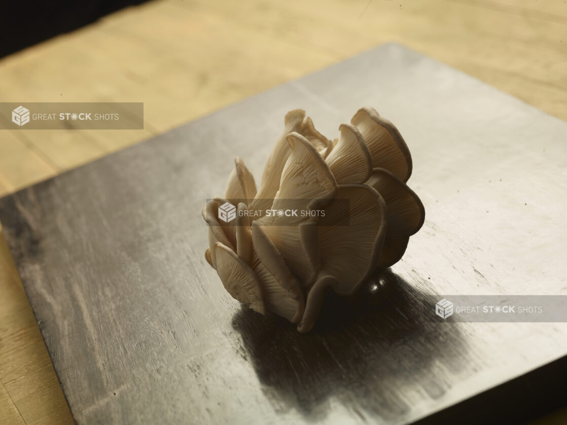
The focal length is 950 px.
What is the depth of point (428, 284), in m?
0.517
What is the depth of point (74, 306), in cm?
57.7
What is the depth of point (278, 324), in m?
0.512
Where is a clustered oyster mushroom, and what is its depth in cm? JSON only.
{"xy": [315, 241], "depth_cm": 48.1}
